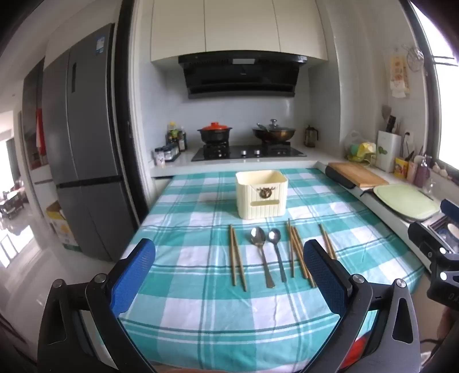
Q1. Which object has the greater depth, the grey fridge at pixel x=85, y=161 or the cream utensil box at pixel x=260, y=190?
A1. grey fridge

Q2. Before I pick it up, is the cream utensil box at pixel x=260, y=190 wider than 3 inches?
A2. Yes

Q3. Give me the depth of the stove at pixel x=222, y=150. In inches, please. Leave out the unit.
A3. 47.8

